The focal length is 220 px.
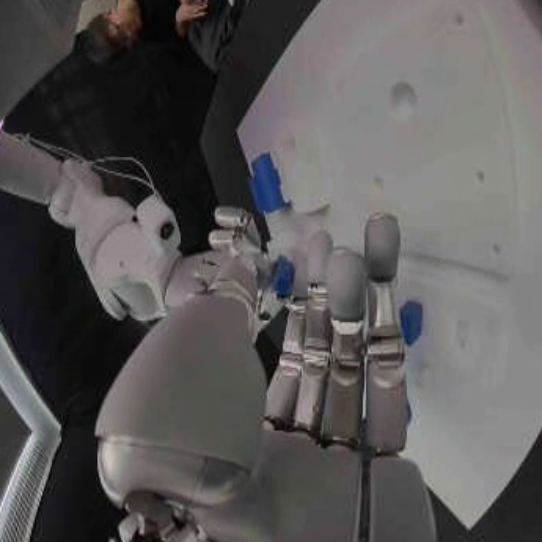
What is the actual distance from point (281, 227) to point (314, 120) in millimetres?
163

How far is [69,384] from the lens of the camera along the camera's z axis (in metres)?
1.143

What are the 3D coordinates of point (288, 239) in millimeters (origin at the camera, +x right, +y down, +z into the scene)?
(26, -38, 322)

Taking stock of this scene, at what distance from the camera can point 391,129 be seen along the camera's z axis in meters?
0.114

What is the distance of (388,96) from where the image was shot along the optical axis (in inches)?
4.17

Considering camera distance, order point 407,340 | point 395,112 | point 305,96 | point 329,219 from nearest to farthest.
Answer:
point 395,112 → point 407,340 → point 305,96 → point 329,219

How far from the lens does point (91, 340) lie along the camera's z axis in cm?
117.8

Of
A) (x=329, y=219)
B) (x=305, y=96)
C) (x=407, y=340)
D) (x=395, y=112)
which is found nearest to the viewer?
(x=395, y=112)

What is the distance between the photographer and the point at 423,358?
0.486ft

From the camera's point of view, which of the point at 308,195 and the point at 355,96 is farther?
the point at 308,195

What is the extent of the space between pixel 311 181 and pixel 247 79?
0.177 m

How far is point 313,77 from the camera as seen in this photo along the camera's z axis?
154mm

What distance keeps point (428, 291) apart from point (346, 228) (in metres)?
0.090

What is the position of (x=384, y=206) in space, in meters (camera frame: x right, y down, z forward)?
(0.084, -0.040, 0.145)

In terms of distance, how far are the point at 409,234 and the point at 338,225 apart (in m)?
0.083

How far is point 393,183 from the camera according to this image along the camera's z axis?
12.9 centimetres

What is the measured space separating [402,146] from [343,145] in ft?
0.184

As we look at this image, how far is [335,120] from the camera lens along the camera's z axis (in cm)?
15.6

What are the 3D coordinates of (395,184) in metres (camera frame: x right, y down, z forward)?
(0.084, -0.048, 0.129)

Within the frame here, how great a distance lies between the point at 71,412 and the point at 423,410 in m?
2.360

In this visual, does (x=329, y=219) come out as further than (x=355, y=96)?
Yes

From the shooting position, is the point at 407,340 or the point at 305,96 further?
the point at 305,96

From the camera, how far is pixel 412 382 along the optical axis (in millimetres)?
167
